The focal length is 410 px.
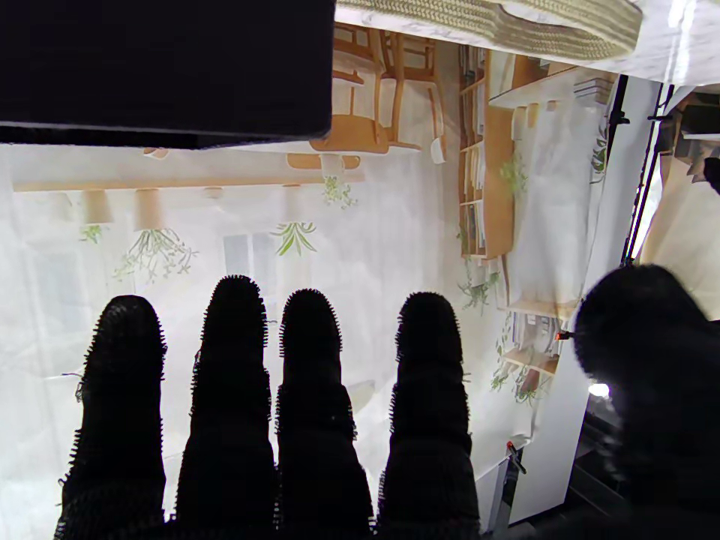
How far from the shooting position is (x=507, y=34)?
0.426 m

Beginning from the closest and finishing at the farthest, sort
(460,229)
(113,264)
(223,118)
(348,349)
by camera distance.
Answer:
(223,118) < (113,264) < (348,349) < (460,229)

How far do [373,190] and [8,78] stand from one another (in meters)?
0.666

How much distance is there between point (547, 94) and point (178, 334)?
1083 mm

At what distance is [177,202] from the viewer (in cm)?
49.3

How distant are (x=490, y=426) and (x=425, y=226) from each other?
678 mm

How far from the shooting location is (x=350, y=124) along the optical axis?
0.674 metres

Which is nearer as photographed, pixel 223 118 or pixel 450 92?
pixel 223 118

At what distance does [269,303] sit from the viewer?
0.594 m

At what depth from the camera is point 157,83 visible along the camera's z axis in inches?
3.38

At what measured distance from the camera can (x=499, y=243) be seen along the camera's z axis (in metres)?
1.063

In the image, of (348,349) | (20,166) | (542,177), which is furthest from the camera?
(542,177)

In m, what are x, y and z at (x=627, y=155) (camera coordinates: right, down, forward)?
(1.117, -0.483, 1.882)

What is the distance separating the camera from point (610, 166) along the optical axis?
5.956ft

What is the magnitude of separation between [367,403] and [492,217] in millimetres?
541

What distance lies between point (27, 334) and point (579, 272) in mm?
1388

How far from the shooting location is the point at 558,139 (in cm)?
119.3

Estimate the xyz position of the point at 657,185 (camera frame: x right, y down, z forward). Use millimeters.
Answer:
(1360, -389, 2072)

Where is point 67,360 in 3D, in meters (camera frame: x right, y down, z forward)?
(-0.336, 0.104, 0.431)

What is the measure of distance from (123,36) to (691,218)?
2.833 metres

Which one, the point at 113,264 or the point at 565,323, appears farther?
the point at 565,323

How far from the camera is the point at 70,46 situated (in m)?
0.075

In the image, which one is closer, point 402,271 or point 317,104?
point 317,104
